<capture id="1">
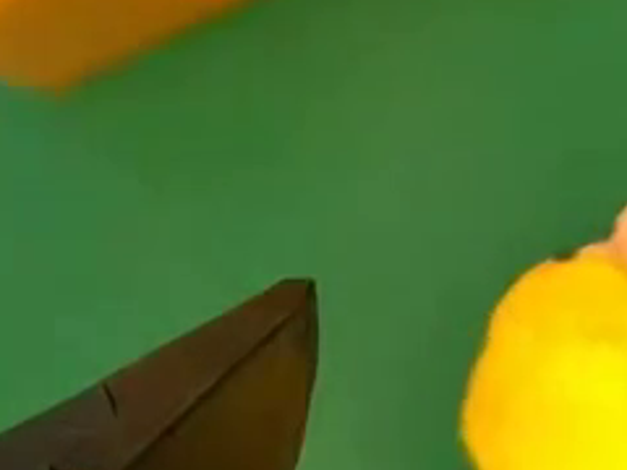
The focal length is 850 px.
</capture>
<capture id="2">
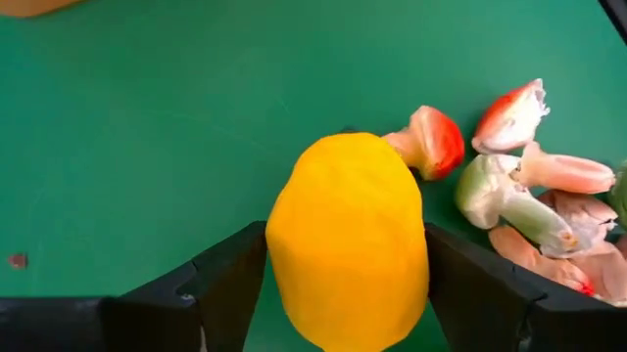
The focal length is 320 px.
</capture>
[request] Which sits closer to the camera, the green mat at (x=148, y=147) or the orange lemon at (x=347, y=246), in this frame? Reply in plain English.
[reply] The orange lemon is closer.
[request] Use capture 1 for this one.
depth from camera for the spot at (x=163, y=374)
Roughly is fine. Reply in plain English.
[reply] The spot at (x=163, y=374) sits about 3 inches away.
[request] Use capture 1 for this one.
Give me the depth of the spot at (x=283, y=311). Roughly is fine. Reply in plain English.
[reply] Its depth is about 4 inches.
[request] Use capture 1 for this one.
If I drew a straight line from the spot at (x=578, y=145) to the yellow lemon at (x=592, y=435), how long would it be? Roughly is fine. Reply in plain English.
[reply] Roughly 3 inches in a straight line.
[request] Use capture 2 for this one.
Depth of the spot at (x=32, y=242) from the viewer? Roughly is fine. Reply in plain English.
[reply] It's roughly 5 inches from the lens.
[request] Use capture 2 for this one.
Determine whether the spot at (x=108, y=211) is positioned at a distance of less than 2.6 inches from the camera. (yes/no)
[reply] No
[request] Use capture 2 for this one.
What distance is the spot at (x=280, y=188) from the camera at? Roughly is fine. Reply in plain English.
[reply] Depth: 5 inches.
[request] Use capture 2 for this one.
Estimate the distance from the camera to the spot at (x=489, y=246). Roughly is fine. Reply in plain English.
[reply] I'd estimate 5 inches.
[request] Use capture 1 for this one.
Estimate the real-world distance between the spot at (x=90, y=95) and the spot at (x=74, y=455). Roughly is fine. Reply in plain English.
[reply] The distance is about 8 inches.
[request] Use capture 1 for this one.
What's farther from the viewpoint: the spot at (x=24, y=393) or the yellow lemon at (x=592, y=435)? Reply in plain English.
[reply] The spot at (x=24, y=393) is more distant.
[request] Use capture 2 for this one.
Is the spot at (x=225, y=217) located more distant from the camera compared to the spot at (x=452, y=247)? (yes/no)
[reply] Yes
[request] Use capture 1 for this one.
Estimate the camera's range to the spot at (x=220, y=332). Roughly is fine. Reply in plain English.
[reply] I'd say 4 inches.
